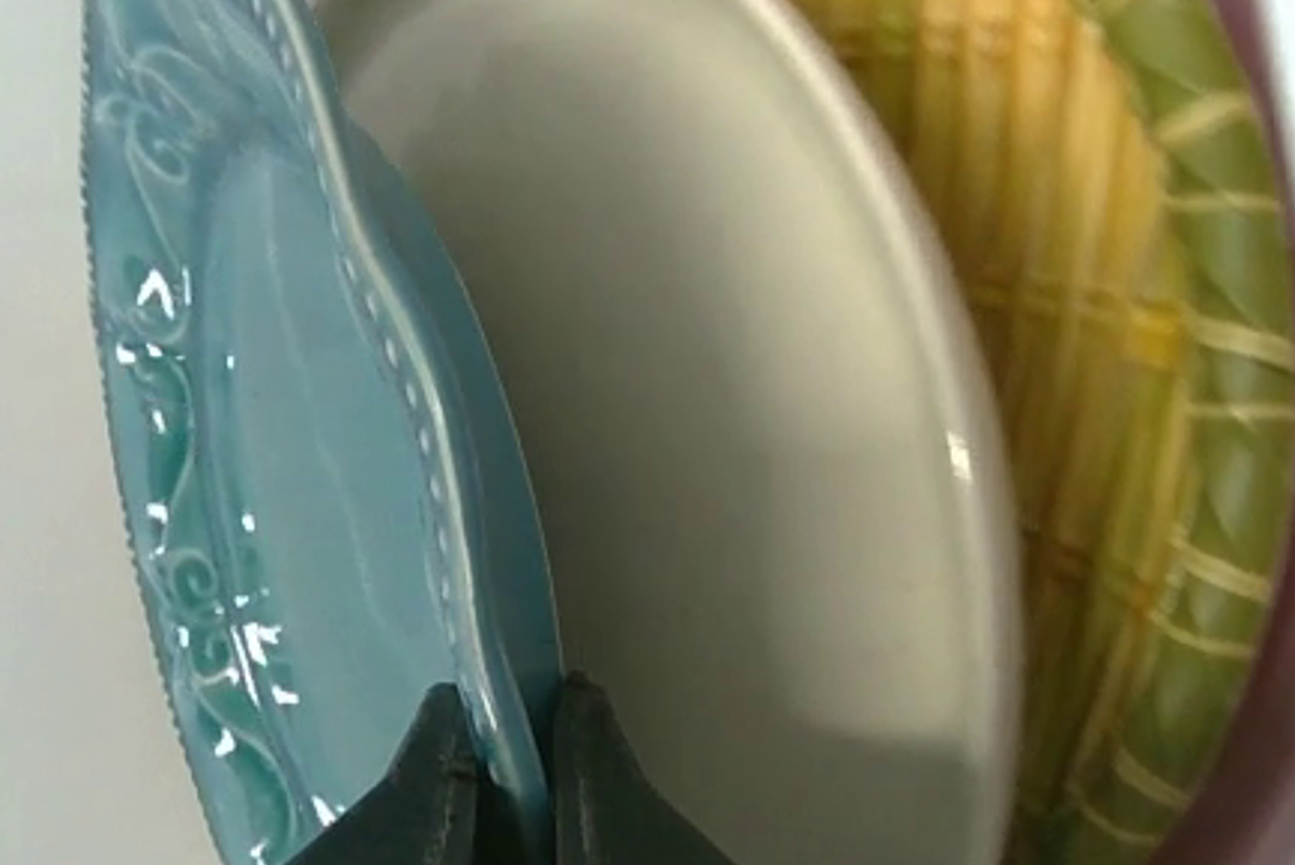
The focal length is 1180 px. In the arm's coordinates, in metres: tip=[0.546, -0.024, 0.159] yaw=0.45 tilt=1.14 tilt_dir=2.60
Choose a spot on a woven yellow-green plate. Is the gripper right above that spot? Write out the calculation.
Woven yellow-green plate: at (1021, 22)
Going straight down, the gripper lands at: (666, 696)
Error right in the image ≈ 0.053 m
Error up in the image ≈ 0.075 m
Image right, in the arm's axes = (cos(yaw), sin(yaw)) = (cos(0.45), sin(0.45)) = (0.900, 0.435)
Image up, in the arm's axes = (-sin(yaw), cos(yaw)) = (-0.435, 0.900)
Move = error right * image right + error up * image up = 0.053 * (0.900, 0.435) + 0.075 * (-0.435, 0.900) = (0.015, 0.091) m
Goal = tip + move = (0.546, -0.024) + (0.015, 0.091) = (0.561, 0.067) m
Distance to move = sqrt(0.015^2 + 0.091^2) = 0.092 m
Lined up (within 0.02 m)? 0.092 >= 0.02, so no
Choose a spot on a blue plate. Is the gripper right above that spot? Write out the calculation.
Blue plate: at (315, 450)
Going straight down, the gripper lands at: (666, 696)
Error right in the image ≈ -0.081 m
Error up in the image ≈ 0.039 m
Image right, in the arm's axes = (cos(yaw), sin(yaw)) = (cos(0.45), sin(0.45)) = (0.900, 0.435)
Image up, in the arm's axes = (-sin(yaw), cos(yaw)) = (-0.435, 0.900)
Move = error right * image right + error up * image up = -0.081 * (0.900, 0.435) + 0.039 * (-0.435, 0.900) = (-0.090, 0.000) m
Goal = tip + move = (0.546, -0.024) + (-0.090, 0.000) = (0.456, -0.024) m
Distance to move = sqrt((-0.090)^2 + 0.000^2) = 0.090 m
Lined up (within 0.02 m)? 0.090 >= 0.02, so no
